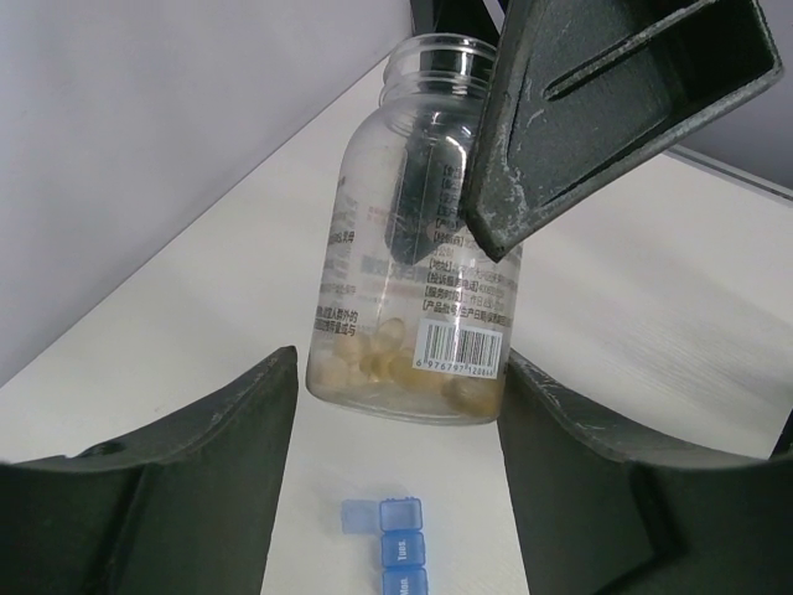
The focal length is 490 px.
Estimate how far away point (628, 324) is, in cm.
53.3
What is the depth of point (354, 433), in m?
0.50
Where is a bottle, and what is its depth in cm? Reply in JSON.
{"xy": [416, 309], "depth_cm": 11.2}
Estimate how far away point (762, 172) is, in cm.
64.4
